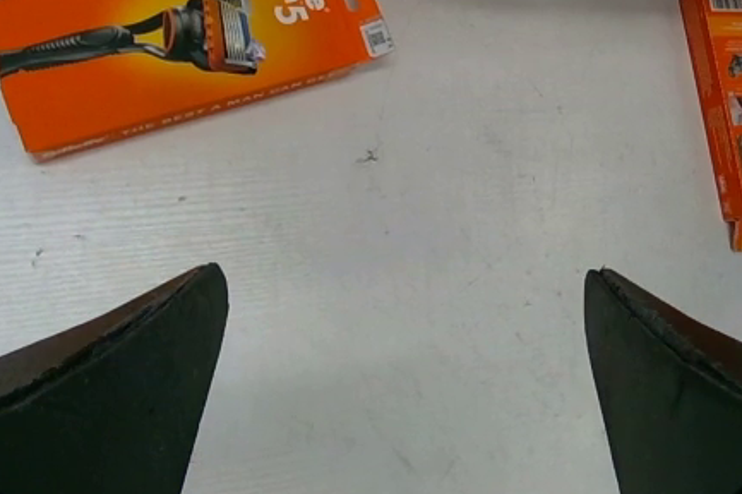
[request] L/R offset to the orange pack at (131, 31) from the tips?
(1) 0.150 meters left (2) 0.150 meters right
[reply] (1) 0.150 meters left
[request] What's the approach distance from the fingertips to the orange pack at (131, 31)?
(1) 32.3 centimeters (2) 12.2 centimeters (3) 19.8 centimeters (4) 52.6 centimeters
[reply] (3) 19.8 centimeters
